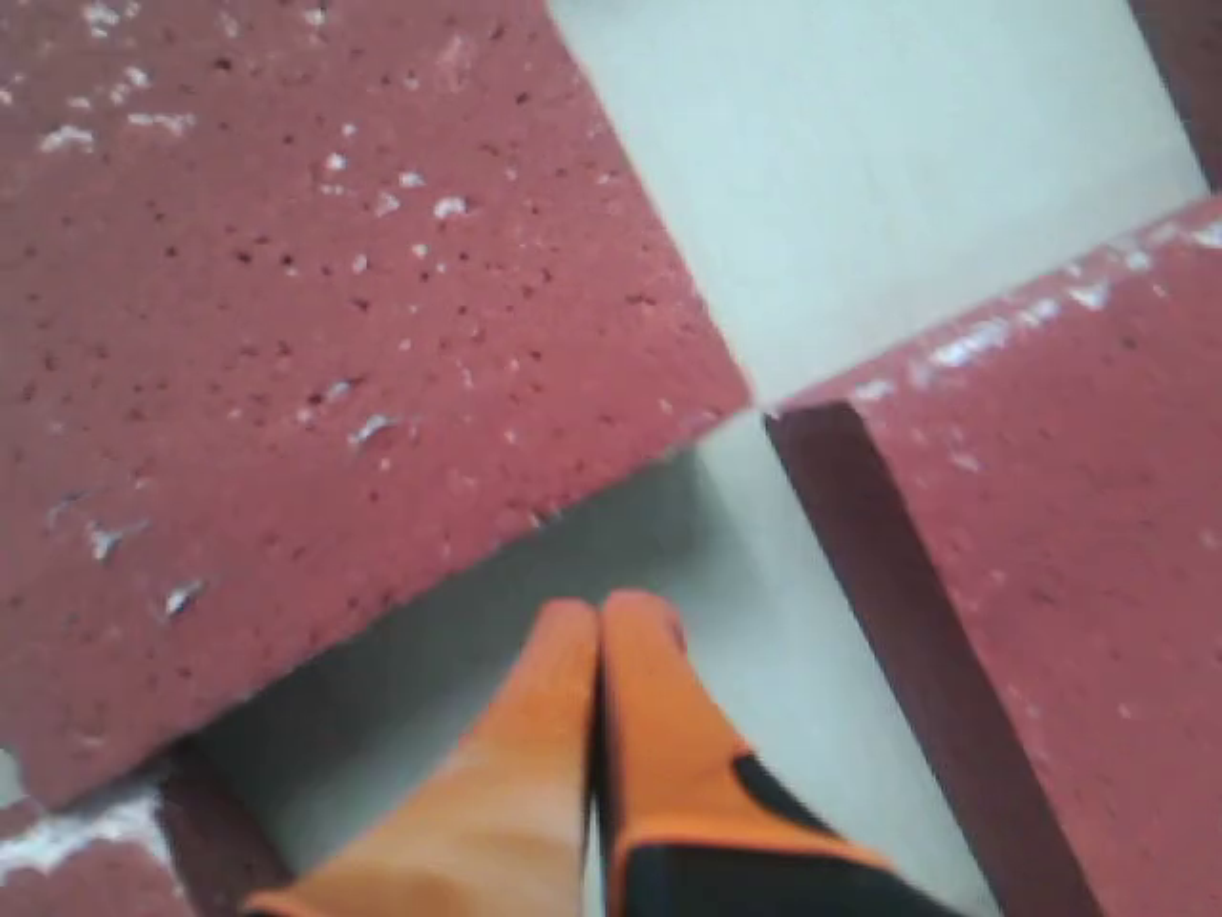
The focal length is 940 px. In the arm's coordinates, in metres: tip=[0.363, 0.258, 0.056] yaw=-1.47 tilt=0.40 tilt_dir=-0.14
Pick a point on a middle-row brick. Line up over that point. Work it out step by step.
Middle-row brick: at (1068, 572)
Going straight down, the gripper lands at: (563, 585)
Error right in the picture ≈ 0.079 m
Error up in the picture ≈ 0.009 m
Picture right, in the arm's axes = (cos(yaw), sin(yaw)) = (cos(-1.47), sin(-1.47)) = (0.101, -0.995)
Picture up, in the arm's axes = (-sin(yaw), cos(yaw)) = (0.995, 0.101)
Move = error right * picture right + error up * picture up = 0.079 * (0.101, -0.995) + 0.009 * (0.995, 0.101) = (0.017, -0.078) m
Goal = tip + move = (0.363, 0.258) + (0.017, -0.078) = (0.380, 0.180) m
Length of the move = sqrt(0.017^2 + (-0.078)^2) = 0.080 m
Lined up to begin with (within 0.02 m)? 0.080 >= 0.02, so no
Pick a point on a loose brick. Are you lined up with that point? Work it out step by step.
Loose brick: at (327, 325)
Going straight down, the gripper lands at: (563, 585)
Error right in the picture ≈ -0.039 m
Error up in the picture ≈ 0.045 m
Picture right, in the arm's axes = (cos(yaw), sin(yaw)) = (cos(-1.47), sin(-1.47)) = (0.101, -0.995)
Picture up, in the arm's axes = (-sin(yaw), cos(yaw)) = (0.995, 0.101)
Move = error right * picture right + error up * picture up = -0.039 * (0.101, -0.995) + 0.045 * (0.995, 0.101) = (0.041, 0.043) m
Goal = tip + move = (0.363, 0.258) + (0.041, 0.043) = (0.404, 0.301) m
Length of the move = sqrt(0.041^2 + 0.043^2) = 0.059 m
Lined up (within 0.02 m)? 0.059 >= 0.02, so no
